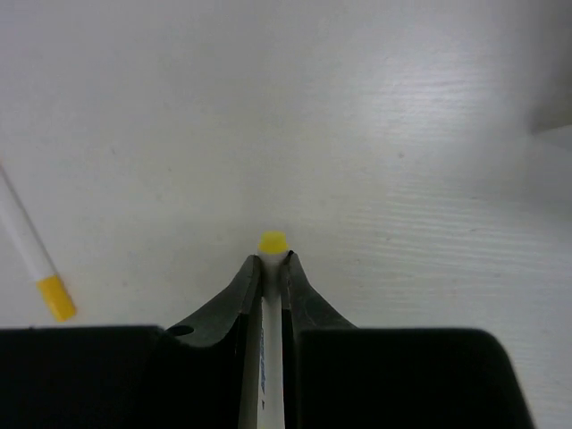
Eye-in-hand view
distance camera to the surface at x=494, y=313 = 0.191 m.
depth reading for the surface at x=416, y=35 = 0.185 m.
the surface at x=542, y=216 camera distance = 0.183 m.
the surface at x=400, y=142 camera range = 0.191 m.
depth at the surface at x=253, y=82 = 0.201 m.
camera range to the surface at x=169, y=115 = 0.211 m.
